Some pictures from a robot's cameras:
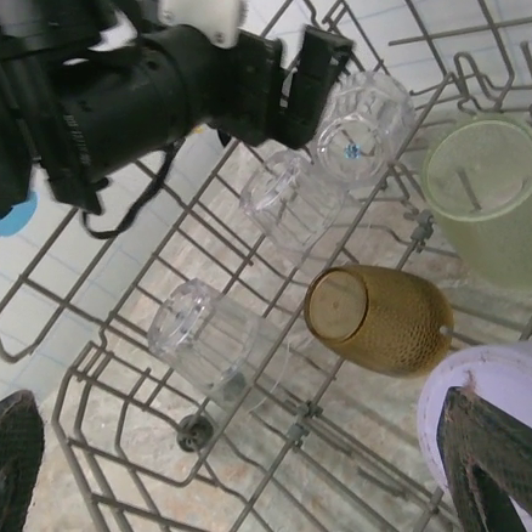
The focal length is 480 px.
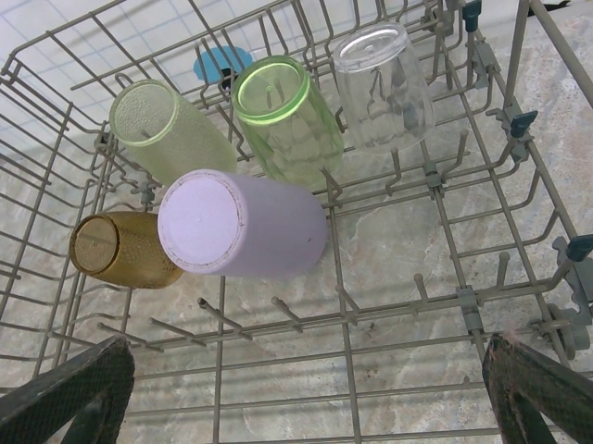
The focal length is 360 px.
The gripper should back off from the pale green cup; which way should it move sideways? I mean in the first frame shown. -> Left
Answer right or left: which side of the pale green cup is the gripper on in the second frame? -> Right
